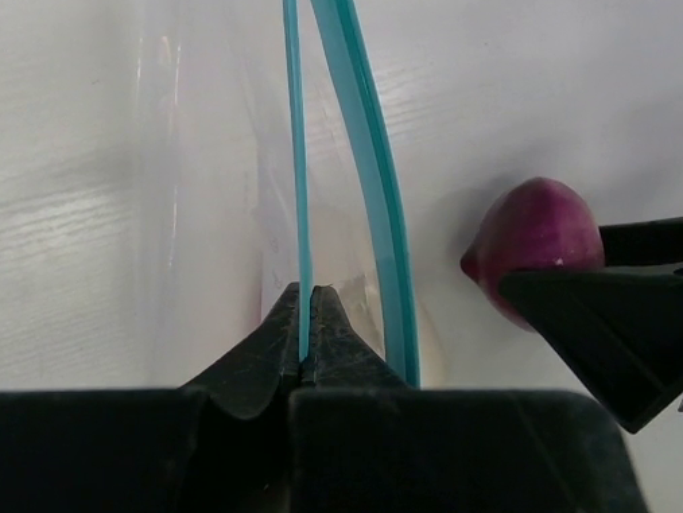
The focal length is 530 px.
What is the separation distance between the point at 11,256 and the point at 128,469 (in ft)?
0.79

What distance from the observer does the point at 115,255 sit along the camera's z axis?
244mm

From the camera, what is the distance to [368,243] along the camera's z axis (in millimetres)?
286

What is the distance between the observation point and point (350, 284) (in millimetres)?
285

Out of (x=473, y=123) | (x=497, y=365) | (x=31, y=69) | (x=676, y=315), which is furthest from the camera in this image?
(x=497, y=365)

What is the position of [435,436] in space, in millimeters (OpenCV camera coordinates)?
(6, 11, 33)

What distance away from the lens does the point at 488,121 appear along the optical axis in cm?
30.2

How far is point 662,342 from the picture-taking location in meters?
0.20

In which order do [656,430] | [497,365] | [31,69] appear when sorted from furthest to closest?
[656,430] > [497,365] > [31,69]

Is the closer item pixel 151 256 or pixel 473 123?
pixel 151 256

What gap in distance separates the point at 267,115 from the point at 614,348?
7.37 inches

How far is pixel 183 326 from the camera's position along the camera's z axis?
0.26m

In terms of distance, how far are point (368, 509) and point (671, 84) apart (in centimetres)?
40.4

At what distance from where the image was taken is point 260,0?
0.25 meters

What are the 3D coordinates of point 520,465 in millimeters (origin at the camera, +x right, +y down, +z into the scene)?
(11, 12, 32)

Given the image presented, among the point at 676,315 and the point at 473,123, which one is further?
the point at 473,123

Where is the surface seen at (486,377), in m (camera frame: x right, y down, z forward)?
(0.088, 0.073, 0.323)

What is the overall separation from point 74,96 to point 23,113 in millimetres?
23

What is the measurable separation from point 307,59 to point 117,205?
0.12m

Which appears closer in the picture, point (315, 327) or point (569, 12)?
point (315, 327)

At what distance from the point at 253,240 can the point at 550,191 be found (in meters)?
0.14

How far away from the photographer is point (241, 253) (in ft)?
0.87

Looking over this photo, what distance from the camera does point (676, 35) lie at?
343mm
